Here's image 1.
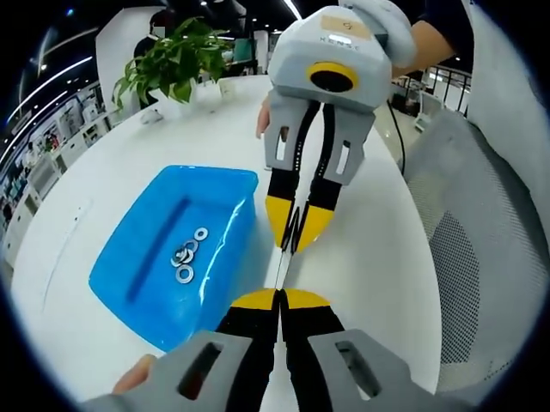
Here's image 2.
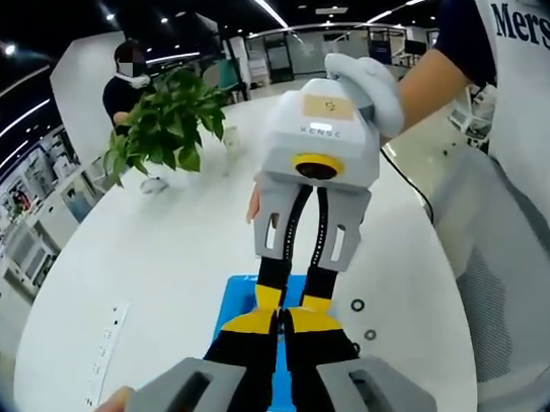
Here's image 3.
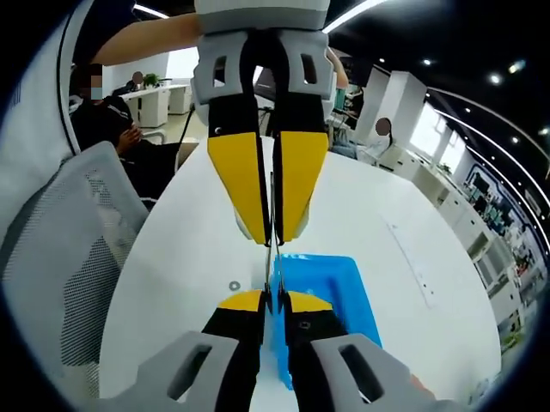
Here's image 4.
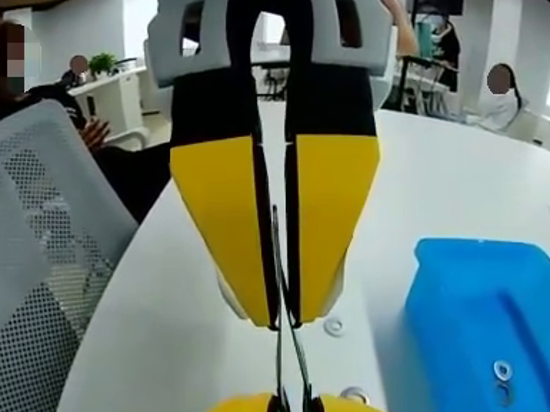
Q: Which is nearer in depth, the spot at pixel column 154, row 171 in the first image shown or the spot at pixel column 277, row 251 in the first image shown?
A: spot at pixel column 277, row 251 in the first image shown
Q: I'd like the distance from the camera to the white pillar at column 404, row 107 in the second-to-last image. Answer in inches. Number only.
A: 111.0
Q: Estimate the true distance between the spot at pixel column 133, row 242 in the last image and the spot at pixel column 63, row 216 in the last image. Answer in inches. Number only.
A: 2.9
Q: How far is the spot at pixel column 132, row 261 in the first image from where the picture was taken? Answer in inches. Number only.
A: 5.4
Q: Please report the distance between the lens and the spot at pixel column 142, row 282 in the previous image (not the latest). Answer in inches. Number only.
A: 7.3
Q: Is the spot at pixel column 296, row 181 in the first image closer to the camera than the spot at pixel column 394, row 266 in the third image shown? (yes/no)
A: Yes.
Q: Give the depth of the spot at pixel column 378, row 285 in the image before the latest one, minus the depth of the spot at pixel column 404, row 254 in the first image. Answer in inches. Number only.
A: 4.5
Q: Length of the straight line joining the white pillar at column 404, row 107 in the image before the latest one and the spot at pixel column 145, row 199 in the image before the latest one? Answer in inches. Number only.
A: 181.2
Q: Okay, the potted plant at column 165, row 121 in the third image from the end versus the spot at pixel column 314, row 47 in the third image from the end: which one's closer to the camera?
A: potted plant at column 165, row 121 in the third image from the end
